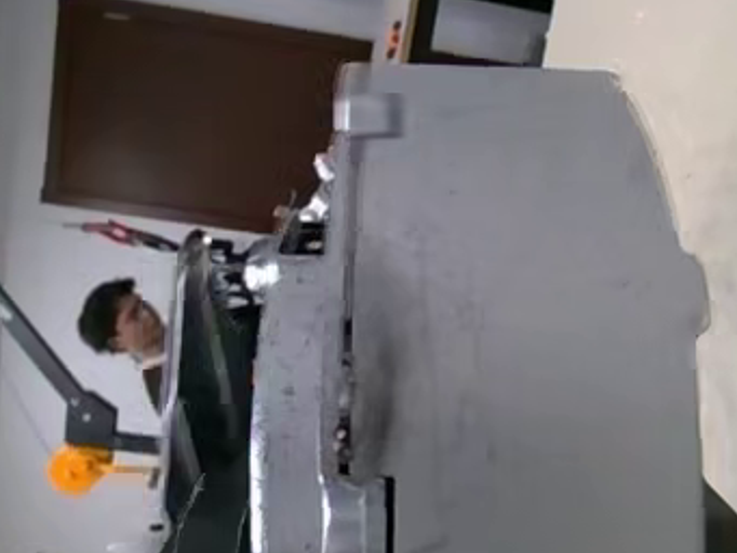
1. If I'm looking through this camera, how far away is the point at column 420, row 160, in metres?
0.075 metres
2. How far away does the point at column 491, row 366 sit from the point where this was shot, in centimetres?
6.4 centimetres
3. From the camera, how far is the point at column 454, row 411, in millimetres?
62 millimetres
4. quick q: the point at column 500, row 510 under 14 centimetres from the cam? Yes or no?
Yes
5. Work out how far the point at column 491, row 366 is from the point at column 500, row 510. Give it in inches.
0.4 inches
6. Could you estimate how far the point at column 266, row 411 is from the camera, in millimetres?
69 millimetres
